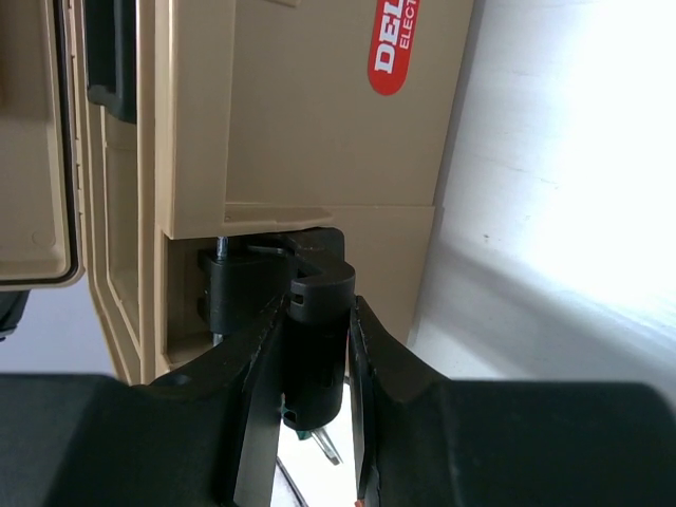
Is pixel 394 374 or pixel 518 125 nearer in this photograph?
pixel 394 374

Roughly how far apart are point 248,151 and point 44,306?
73.6cm

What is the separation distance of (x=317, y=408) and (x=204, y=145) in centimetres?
9.1

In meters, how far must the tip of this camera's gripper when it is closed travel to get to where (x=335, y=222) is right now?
0.064

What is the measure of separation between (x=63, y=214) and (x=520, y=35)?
38.2 centimetres

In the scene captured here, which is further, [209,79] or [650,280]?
[650,280]

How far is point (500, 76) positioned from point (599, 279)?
0.377 ft

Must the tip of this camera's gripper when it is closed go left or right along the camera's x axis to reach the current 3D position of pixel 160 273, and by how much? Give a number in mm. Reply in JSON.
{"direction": "left", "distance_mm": 59}

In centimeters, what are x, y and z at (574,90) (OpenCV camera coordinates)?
(10.8, -7.8, 18.8)

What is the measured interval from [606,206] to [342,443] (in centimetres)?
28.8

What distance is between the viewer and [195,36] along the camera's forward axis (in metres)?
0.119

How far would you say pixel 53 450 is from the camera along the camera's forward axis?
3.1cm

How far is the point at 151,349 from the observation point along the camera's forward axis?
170 millimetres

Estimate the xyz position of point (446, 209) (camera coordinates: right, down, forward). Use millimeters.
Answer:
(66, -31, 253)

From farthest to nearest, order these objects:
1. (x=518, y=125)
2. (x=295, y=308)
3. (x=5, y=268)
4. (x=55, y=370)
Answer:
1. (x=55, y=370)
2. (x=5, y=268)
3. (x=518, y=125)
4. (x=295, y=308)

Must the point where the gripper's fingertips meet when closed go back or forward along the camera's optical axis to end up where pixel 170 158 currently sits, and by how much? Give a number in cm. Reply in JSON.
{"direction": "back", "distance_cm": 2.1}

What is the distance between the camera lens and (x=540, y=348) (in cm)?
21.2

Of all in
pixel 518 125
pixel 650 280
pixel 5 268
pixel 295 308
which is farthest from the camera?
pixel 5 268

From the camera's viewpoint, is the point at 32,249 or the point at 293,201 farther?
the point at 32,249

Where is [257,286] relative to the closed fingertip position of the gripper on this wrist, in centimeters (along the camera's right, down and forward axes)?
(-2.5, -0.6, 0.9)

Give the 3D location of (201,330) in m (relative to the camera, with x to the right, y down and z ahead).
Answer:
(-0.058, 0.030, 0.174)

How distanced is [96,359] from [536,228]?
2.762 ft

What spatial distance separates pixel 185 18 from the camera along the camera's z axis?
116mm

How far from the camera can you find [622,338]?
180 millimetres

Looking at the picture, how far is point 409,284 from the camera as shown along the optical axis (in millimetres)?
267

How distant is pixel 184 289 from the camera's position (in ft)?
0.532

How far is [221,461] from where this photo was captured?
65 millimetres
